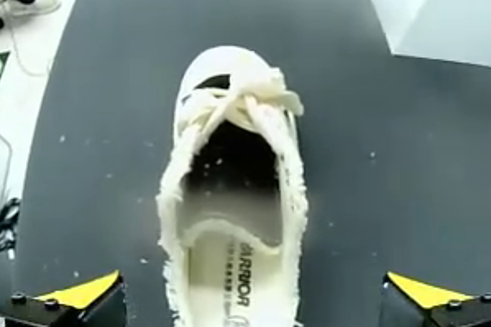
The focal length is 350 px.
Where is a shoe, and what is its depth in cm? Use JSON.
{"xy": [230, 204], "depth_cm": 20.7}
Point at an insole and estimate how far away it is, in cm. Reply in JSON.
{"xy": [238, 291], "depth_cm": 22.2}
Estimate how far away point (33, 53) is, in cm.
119.0
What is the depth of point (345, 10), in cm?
37.8
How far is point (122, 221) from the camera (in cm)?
26.1
